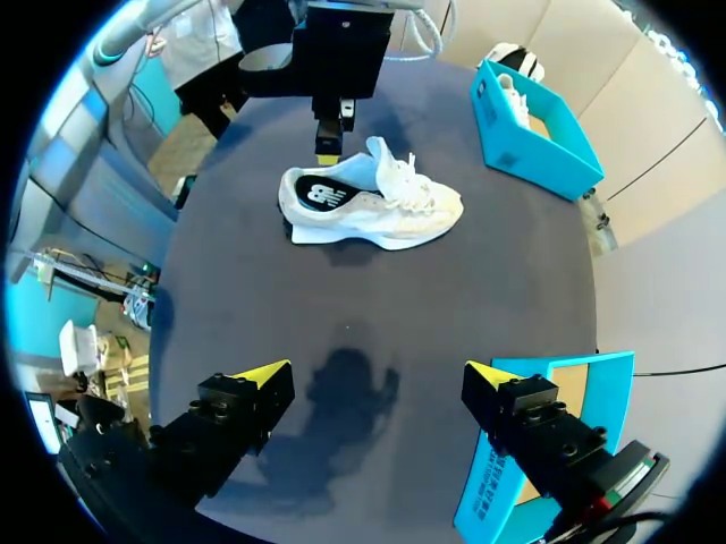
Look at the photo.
Give me the range from the camera to the point at (267, 376). Report lengths in centimeters. Roughly is fine. Number only. Answer: 8
Give me the range from the camera to the point at (361, 168). Report lengths in centimeters. Roughly is fine. Number only. Answer: 32
Give me the range from the camera to the point at (490, 468). Report lengths in centimeters. Roughly is fine. Number only. Answer: 25
Give me the range from the camera to the point at (205, 278). Report lengths in centimeters. Roughly is fine. Number only. Answer: 34
Give me the range from the camera to the point at (555, 129). Report lengths in centimeters. Roughly is fine. Number only. Answer: 50
Give me the range from the camera to the point at (289, 134). Report lengths in centimeters. Roughly is fine. Number only. Answer: 43
